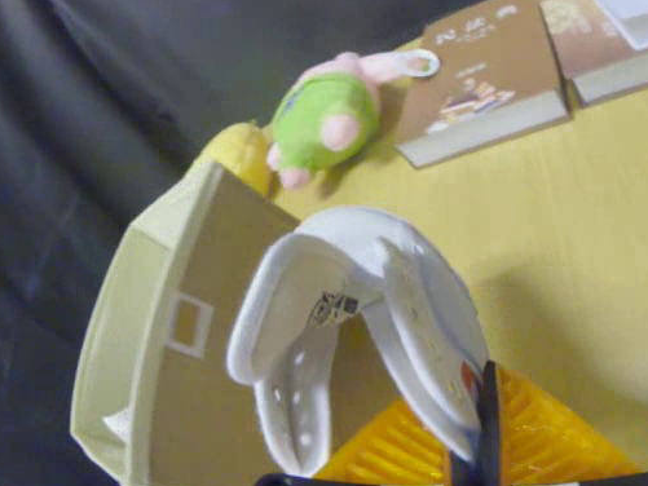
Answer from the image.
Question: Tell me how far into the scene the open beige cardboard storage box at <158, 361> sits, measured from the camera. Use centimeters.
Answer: About 23.0 cm from the camera.

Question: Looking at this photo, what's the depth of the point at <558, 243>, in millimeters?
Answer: I'd say 259 mm.

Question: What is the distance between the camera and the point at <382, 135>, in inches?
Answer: 19.3 in from the camera.

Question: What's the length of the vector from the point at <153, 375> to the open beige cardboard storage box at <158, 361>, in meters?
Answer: Estimated: 0.011 m.

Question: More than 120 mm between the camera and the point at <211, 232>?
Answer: yes

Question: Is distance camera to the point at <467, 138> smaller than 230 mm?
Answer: no

